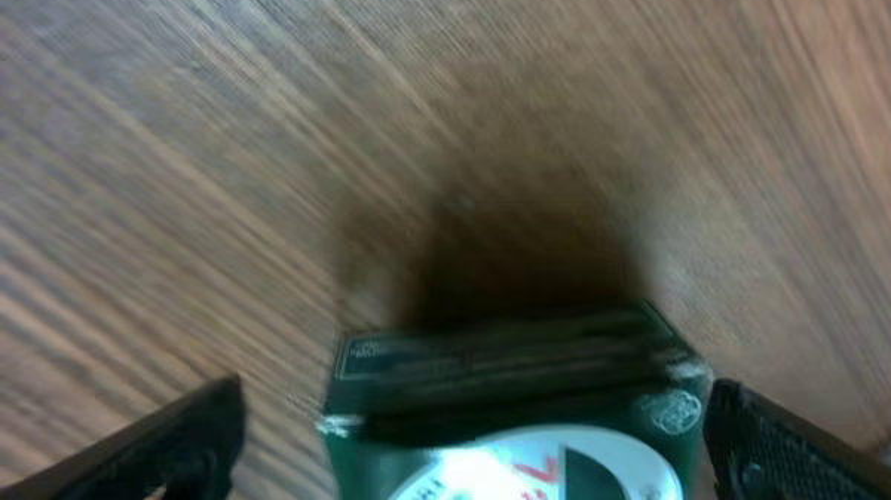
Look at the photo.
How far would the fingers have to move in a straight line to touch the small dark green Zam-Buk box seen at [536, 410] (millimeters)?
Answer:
Something like 24 mm.
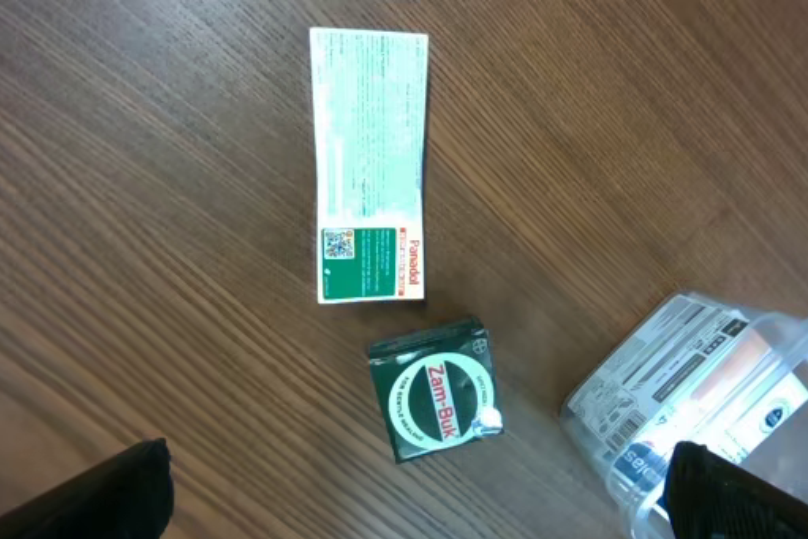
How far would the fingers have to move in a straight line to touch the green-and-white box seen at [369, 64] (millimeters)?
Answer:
Something like 180 mm.
